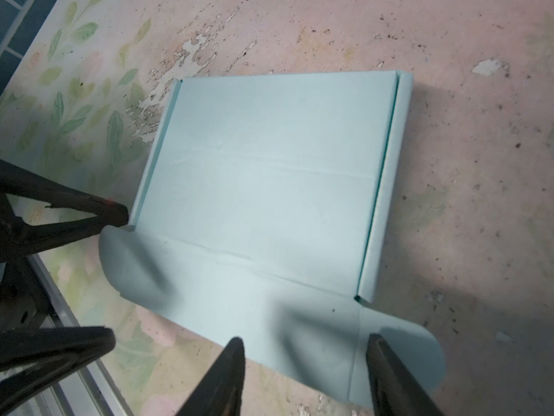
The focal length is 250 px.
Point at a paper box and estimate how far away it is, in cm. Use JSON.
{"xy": [269, 161], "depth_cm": 13.1}
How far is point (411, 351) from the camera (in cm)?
9.0
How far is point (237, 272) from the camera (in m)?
0.124
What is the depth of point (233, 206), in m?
0.133
